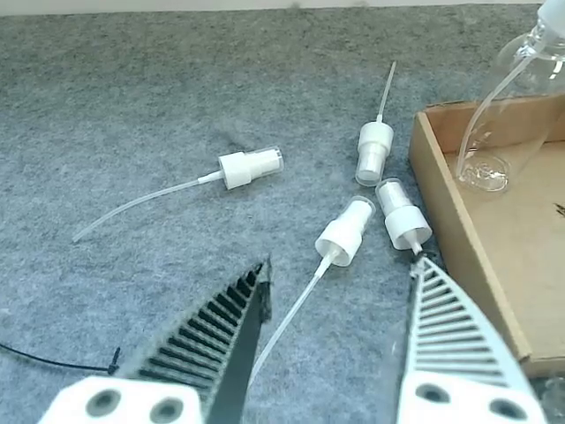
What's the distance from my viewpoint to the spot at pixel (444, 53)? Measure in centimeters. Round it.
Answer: Roughly 34 cm.
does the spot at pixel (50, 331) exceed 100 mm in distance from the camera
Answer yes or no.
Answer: yes
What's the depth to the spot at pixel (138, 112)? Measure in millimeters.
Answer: It's 326 mm away.
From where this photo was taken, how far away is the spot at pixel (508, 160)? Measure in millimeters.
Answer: The camera is 243 mm from the spot at pixel (508, 160).
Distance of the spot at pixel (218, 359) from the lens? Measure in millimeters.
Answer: That's 95 mm.
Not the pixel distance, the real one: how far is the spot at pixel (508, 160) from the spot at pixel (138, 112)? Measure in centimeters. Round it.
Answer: They're about 27 cm apart.
